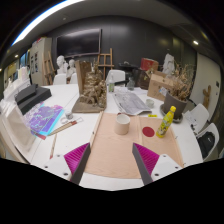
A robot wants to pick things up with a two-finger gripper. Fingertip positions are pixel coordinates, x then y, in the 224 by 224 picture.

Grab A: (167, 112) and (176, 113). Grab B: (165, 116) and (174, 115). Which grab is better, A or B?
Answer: A

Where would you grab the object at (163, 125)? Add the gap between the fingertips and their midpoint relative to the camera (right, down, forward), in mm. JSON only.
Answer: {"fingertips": [[166, 110], [176, 115]], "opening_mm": 66, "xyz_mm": [327, 6, 400]}

